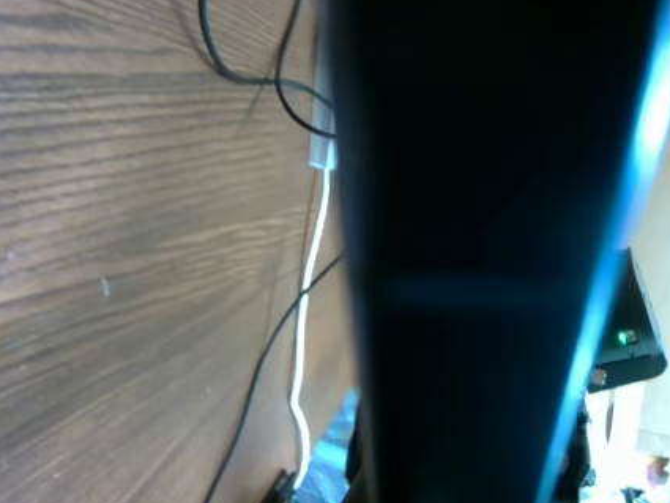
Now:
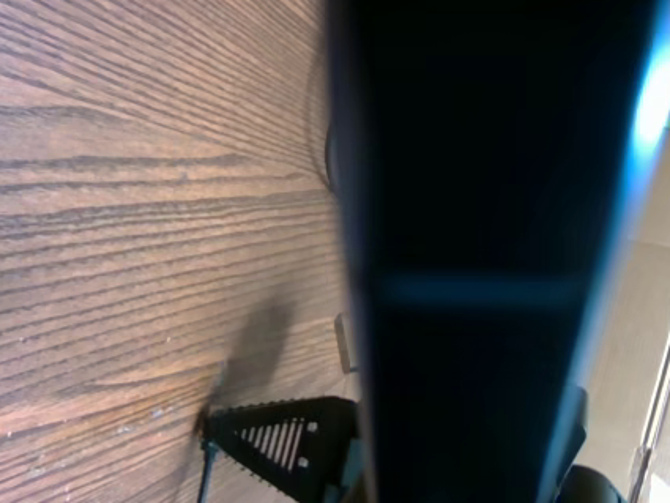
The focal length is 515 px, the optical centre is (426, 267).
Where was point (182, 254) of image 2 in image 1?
[7, 147]
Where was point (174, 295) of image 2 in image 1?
[7, 201]
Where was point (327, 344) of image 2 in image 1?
[240, 254]
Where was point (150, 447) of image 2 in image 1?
[13, 383]
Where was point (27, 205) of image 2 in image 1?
out of view
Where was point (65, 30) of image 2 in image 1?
out of view
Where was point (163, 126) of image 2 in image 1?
out of view
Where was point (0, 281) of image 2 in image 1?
out of view
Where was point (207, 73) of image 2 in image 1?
out of view
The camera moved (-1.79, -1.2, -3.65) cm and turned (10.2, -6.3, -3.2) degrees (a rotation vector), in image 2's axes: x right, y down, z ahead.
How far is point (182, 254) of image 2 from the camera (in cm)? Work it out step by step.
Match in image 1: (7, 147)
Lens distortion: too large to triangulate
Depth by eye ≈ 27.1 cm
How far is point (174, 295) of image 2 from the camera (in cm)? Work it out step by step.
Match in image 1: (7, 201)
Lens distortion: too large to triangulate
Depth by eye ≈ 27.2 cm
